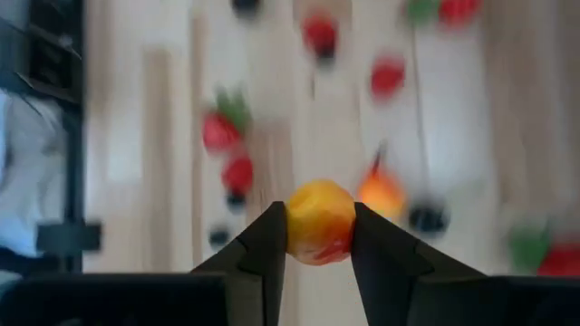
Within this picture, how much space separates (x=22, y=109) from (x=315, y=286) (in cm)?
46.9

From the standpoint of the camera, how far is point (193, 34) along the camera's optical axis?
24.9cm

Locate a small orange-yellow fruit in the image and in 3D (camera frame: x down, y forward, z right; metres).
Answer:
(319, 222), at (0.019, 0.097, 0.010)

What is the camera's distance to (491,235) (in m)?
0.20

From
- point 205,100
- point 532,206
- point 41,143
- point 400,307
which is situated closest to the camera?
point 400,307

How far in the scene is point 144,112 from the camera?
24.9 cm

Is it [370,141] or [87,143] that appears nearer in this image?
[370,141]

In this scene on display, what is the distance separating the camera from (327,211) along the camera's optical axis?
0.10 metres

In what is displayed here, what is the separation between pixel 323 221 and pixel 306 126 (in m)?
0.14

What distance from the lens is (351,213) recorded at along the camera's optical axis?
0.325ft

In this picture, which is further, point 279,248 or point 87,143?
point 87,143

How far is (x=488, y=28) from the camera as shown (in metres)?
0.21

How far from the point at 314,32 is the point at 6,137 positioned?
0.47 metres

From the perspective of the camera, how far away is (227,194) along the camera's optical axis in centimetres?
22.2

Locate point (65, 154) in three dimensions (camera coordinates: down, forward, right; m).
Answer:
(-0.009, 0.256, -0.198)

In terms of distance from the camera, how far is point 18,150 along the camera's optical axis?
43.4 cm

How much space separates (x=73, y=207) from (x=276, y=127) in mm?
187

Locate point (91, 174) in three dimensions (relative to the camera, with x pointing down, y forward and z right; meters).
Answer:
(0.008, 0.252, -0.172)
